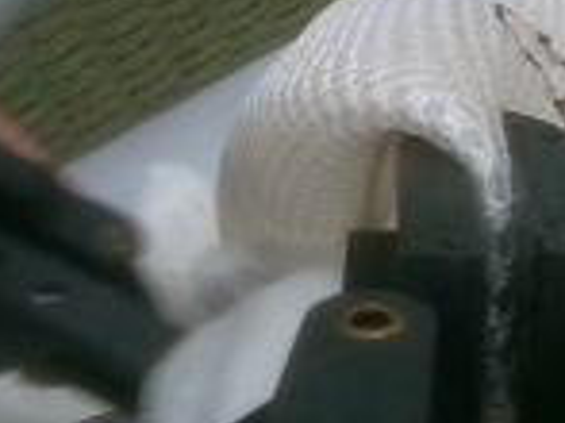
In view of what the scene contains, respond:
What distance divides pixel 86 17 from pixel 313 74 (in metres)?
0.20

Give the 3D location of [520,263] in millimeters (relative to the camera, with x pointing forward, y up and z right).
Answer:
(83, -5, 24)

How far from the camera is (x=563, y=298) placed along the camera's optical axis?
2.99 inches

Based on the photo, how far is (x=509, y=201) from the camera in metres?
0.09

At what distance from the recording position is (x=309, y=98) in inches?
4.77

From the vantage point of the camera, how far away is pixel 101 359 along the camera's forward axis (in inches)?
5.58

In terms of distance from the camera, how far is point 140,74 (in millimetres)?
336

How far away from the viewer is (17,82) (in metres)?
0.31

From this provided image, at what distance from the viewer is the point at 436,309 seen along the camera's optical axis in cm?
7.9

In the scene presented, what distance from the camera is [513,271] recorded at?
0.09 meters

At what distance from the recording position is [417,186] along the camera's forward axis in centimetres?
9.0

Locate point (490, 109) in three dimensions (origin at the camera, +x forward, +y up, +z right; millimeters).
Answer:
(110, 14, 28)

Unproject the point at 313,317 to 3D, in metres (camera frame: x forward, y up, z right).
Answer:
(0.072, -0.009, 0.003)
